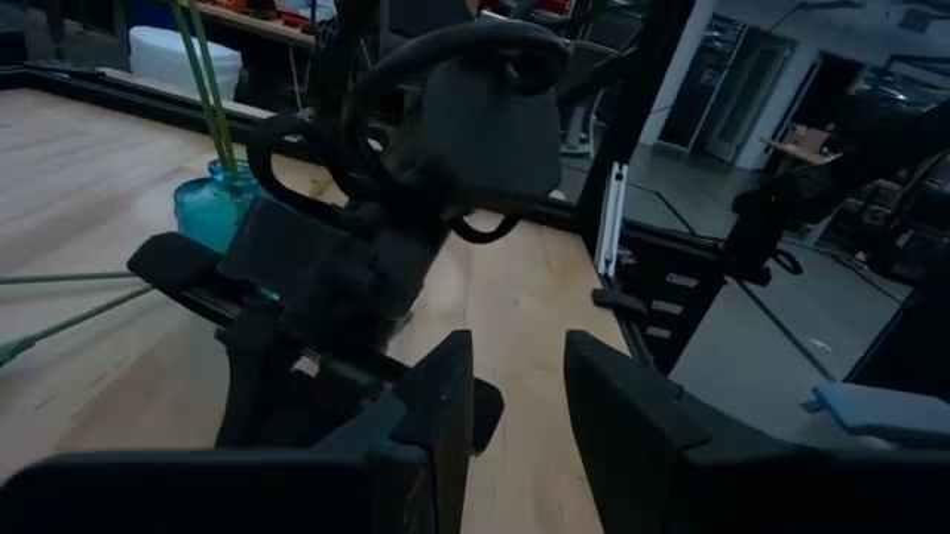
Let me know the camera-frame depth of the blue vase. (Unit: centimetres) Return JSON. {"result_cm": 29}
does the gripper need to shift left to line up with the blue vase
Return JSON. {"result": true}
